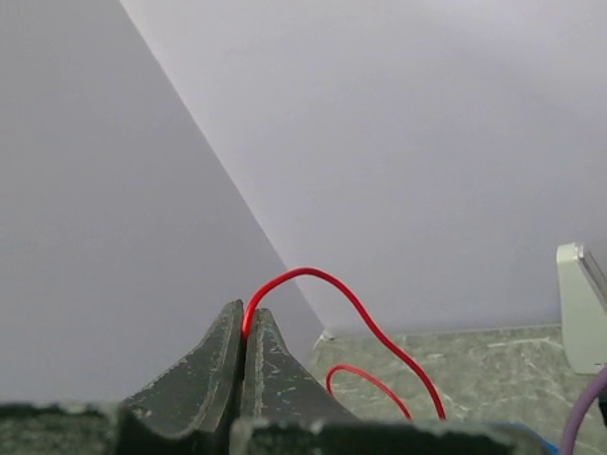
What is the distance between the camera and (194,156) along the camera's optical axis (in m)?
1.006

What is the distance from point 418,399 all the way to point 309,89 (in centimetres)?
56.3

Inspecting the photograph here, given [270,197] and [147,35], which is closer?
[147,35]

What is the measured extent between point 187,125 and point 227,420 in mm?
981

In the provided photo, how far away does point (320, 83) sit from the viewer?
0.877 meters

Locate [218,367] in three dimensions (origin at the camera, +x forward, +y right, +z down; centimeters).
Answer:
(9.6, -1.6, 2.6)

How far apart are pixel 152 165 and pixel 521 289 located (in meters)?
0.689

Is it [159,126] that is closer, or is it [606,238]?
[606,238]

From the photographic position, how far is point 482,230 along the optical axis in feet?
2.984

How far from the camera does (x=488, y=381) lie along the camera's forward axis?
0.875 meters

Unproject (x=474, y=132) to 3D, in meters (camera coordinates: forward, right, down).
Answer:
(0.819, 0.258, -0.144)

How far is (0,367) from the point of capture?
0.663 meters

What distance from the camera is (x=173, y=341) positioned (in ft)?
2.916

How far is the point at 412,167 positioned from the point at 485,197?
126 millimetres

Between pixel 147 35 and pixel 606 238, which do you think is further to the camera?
pixel 147 35

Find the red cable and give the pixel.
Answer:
[347, 290]

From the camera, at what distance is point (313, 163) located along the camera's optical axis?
0.972m

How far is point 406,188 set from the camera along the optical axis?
923mm
